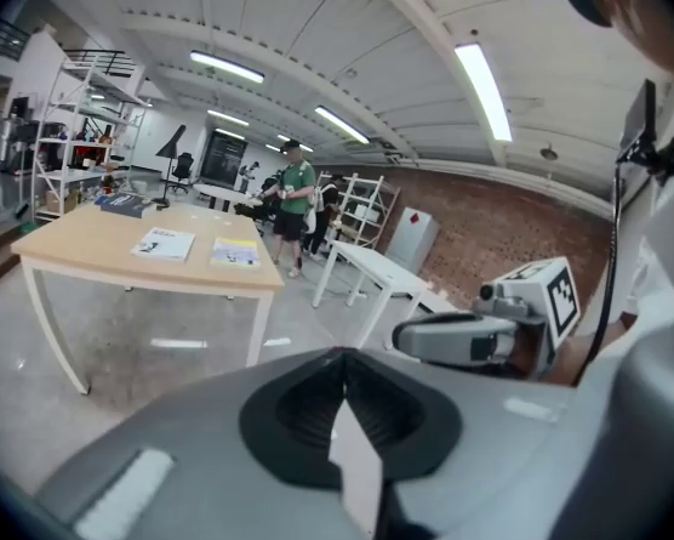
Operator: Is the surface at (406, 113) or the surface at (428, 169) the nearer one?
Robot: the surface at (406, 113)
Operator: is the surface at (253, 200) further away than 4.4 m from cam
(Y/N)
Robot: N
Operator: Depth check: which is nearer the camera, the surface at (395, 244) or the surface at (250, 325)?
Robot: the surface at (250, 325)
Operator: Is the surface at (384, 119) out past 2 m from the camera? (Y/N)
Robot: Y
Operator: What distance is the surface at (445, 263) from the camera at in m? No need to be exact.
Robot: roughly 2.9 m
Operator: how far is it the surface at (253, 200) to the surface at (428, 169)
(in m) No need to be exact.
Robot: roughly 3.2 m
